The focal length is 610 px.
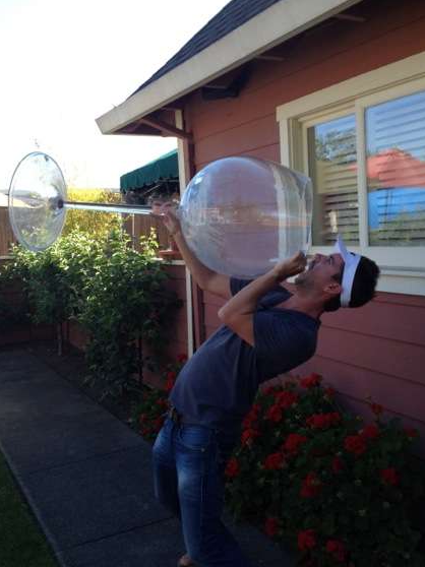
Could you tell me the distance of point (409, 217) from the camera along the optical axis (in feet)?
11.1

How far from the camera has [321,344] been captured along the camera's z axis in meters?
3.97

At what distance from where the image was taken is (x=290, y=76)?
3998 millimetres

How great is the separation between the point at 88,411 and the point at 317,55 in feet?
13.1

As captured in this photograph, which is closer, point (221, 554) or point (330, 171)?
point (221, 554)

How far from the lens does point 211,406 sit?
222 cm

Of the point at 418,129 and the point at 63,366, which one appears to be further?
the point at 63,366

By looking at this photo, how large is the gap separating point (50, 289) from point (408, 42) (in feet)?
20.4

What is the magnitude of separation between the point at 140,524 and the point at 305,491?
120 cm

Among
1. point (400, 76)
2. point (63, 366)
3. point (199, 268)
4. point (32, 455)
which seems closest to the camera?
point (199, 268)

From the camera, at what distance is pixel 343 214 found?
3.90m

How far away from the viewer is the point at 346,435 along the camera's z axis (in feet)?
10.6

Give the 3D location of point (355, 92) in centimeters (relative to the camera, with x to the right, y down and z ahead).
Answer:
(82, -109, 347)

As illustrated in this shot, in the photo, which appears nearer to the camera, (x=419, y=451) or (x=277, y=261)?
(x=277, y=261)

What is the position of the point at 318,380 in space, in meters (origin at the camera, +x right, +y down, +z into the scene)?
(0.66, 0.60, 3.80)

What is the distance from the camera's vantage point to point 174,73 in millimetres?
4293

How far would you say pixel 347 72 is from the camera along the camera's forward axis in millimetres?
3512

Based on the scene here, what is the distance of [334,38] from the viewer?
11.7 feet

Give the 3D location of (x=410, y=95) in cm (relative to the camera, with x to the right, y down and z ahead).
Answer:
(106, -101, 323)

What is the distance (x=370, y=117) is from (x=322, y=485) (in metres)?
2.05

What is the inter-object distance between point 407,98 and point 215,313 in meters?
2.55

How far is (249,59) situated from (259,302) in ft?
6.21

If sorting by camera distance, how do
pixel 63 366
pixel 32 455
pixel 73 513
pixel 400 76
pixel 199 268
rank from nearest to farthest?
pixel 199 268 → pixel 400 76 → pixel 73 513 → pixel 32 455 → pixel 63 366
